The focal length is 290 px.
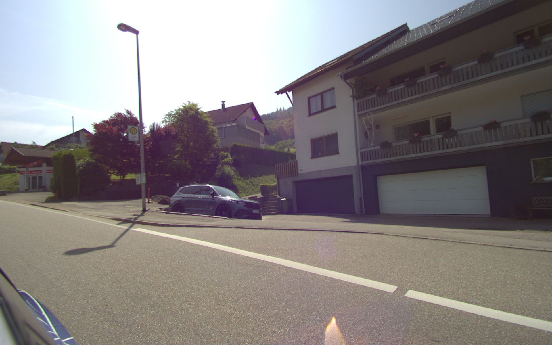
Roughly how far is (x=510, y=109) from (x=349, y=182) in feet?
26.0

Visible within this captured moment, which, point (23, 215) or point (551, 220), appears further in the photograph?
point (23, 215)

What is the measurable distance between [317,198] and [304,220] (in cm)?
460

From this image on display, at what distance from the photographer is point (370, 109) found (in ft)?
50.7

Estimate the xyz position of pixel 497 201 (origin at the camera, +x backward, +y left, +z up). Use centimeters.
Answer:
(-1123, -883, -113)

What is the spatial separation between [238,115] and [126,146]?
19.3 m

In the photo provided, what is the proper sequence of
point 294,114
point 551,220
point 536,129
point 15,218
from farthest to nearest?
point 294,114 > point 15,218 > point 536,129 > point 551,220

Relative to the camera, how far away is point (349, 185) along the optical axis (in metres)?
16.9

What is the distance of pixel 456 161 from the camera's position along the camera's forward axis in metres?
12.3

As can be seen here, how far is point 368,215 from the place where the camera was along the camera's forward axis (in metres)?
15.4

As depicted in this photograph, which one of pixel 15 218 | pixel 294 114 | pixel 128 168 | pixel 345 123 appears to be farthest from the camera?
pixel 128 168

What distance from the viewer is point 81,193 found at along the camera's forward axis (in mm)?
23108

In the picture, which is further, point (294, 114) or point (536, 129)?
point (294, 114)

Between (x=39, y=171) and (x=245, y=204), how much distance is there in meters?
49.8

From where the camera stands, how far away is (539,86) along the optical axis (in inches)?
451

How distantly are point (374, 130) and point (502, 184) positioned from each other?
681 cm

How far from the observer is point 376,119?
1644cm

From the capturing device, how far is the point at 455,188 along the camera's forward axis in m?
12.7

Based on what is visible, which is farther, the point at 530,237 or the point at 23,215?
the point at 23,215

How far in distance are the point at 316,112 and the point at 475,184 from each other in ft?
31.3

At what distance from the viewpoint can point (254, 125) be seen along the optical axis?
4207 cm

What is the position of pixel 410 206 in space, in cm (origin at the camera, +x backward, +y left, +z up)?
(-1415, -684, -166)

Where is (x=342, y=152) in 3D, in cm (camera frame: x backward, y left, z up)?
(-1685, -414, 110)
